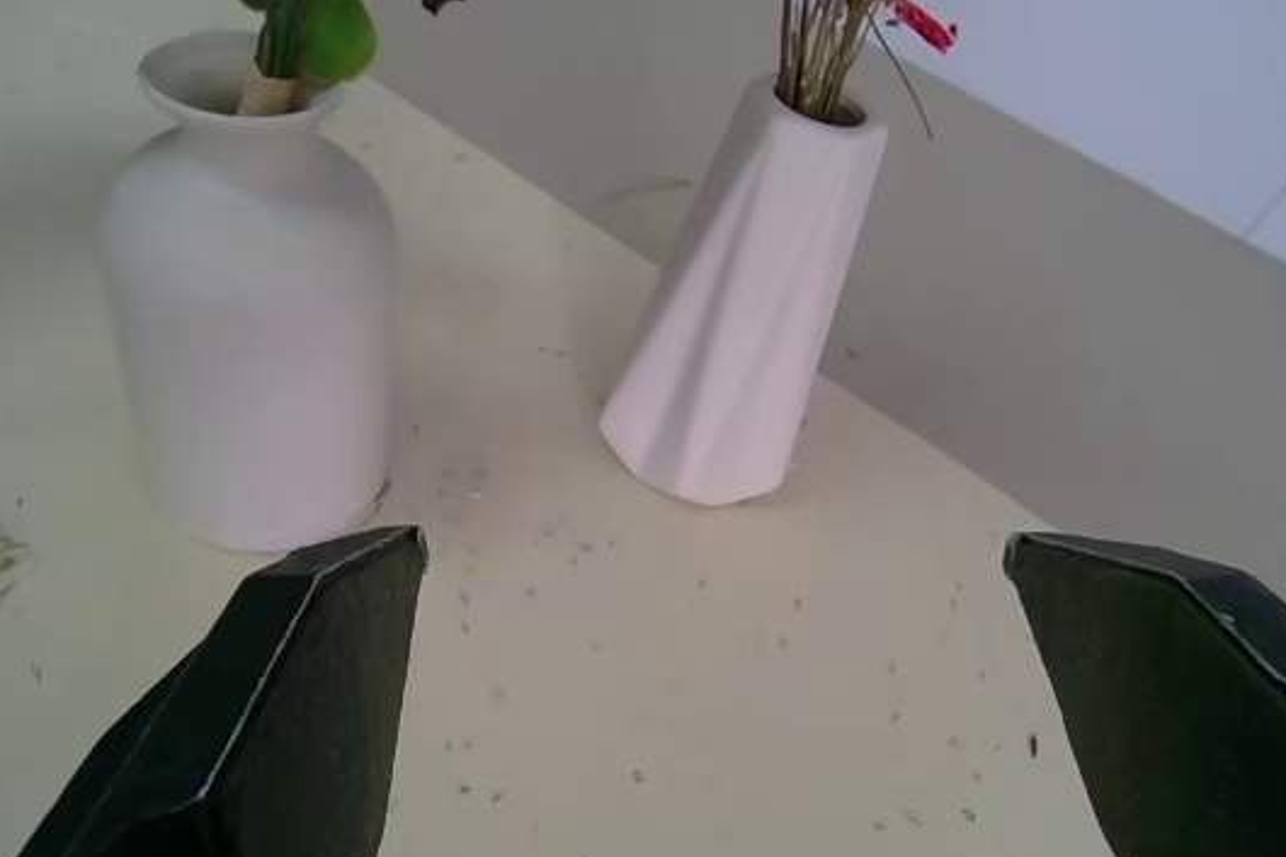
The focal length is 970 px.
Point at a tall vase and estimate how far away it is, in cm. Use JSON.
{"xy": [707, 409], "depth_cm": 33.3}
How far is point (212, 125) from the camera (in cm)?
21.7
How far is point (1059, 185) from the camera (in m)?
0.67
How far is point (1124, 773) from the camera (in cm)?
8.3
